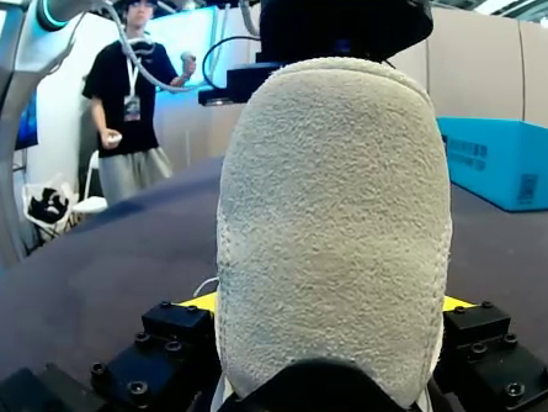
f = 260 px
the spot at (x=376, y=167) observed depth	5.7 cm.
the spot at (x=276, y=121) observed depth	6.4 cm.
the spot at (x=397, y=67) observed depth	141.8 cm.
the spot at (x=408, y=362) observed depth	5.1 cm.
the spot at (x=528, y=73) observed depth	98.7 cm.
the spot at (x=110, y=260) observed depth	21.9 cm.
